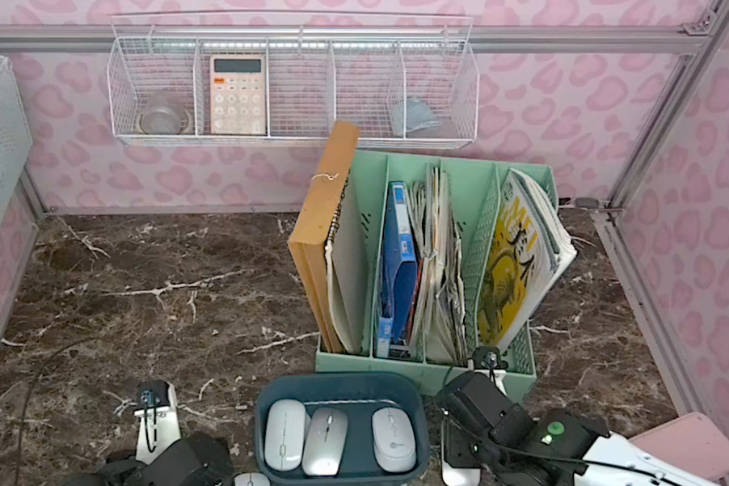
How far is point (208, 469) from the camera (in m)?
0.555
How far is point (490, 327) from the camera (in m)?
0.998
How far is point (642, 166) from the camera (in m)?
1.152
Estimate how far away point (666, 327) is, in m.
1.100
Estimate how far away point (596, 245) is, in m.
1.171
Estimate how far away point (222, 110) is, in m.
0.961
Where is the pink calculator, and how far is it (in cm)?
(238, 93), 95.9 cm
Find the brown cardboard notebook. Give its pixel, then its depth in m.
(308, 249), 0.743 m
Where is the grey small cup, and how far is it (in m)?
(419, 116), 1.022 m
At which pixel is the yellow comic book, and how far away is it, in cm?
(532, 246), 85.4 cm
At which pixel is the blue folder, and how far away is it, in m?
(398, 273), 0.869 m
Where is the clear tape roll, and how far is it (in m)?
(155, 120), 0.986 m
